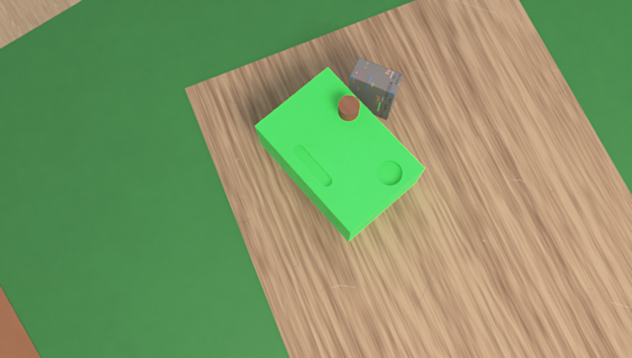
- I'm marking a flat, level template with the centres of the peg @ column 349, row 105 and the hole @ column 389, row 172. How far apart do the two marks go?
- 2.7 in
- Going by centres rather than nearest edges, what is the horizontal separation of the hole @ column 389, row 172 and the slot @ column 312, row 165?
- 2.7 in
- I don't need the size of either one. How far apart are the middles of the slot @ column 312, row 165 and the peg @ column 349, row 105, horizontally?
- 2.4 in
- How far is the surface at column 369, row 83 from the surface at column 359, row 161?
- 2.8 in
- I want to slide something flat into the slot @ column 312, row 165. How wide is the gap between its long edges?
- 0.4 in
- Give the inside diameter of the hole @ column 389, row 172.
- 0.9 in
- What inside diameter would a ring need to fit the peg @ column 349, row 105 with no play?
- 0.8 in
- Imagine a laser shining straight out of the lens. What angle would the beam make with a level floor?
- 75 degrees
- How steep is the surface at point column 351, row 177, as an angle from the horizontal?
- 0 degrees
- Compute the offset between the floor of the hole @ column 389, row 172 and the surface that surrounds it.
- 0.2 in
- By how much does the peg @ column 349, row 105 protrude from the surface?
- 0.6 in
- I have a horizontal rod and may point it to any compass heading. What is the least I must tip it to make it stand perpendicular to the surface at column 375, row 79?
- 90 degrees
